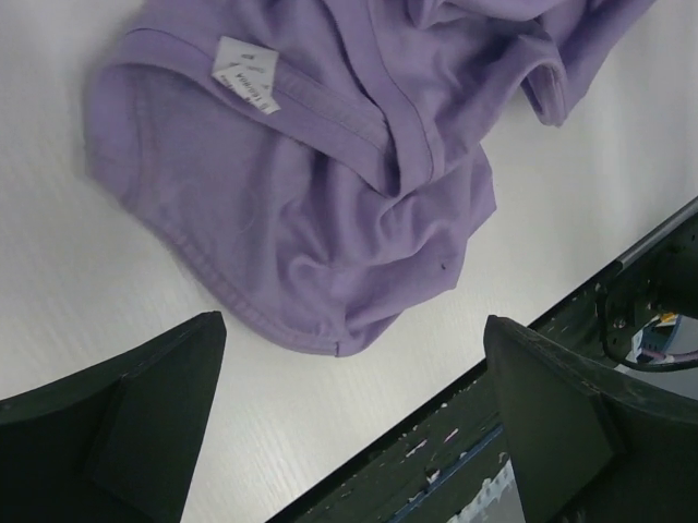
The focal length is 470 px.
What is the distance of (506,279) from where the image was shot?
33.9 centimetres

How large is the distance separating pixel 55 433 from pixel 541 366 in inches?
3.55

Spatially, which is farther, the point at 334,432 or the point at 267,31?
the point at 334,432

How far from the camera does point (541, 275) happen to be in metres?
0.361

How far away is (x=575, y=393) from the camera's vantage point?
0.279 ft

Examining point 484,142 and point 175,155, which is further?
point 484,142

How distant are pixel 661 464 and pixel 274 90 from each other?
0.610 ft

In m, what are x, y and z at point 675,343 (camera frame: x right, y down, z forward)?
(0.369, 0.093, 0.516)

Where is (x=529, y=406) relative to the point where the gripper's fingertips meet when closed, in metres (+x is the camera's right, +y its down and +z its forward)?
(0.041, 0.015, -0.041)

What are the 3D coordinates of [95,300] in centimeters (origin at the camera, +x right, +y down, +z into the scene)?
(-10.6, 1.6, 19.9)

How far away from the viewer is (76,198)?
18.6cm

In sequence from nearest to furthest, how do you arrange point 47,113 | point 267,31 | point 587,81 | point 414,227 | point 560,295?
point 47,113
point 267,31
point 414,227
point 587,81
point 560,295

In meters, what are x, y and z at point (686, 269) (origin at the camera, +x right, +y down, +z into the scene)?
(0.309, 0.007, 0.419)

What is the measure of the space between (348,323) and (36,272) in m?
0.147

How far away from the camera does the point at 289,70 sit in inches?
7.89

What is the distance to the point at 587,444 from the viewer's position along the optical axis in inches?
3.16

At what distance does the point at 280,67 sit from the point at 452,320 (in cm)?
19.8

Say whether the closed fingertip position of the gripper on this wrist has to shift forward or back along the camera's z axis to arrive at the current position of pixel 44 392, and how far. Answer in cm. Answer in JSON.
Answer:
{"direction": "back", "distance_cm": 6.5}

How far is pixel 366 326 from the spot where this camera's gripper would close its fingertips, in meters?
0.123

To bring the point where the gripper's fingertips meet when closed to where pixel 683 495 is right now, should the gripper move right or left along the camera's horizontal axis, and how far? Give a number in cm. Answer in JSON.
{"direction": "right", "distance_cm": 4.2}

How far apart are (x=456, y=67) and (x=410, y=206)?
7.4cm

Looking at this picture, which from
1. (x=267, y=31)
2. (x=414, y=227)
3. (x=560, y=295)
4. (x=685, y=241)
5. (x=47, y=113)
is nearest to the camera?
(x=47, y=113)

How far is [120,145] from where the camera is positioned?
188 millimetres

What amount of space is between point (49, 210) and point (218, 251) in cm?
6.8

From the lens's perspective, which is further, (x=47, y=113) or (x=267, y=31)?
(x=267, y=31)

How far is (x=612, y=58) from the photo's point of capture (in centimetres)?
34.0

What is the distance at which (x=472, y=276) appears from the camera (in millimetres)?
320
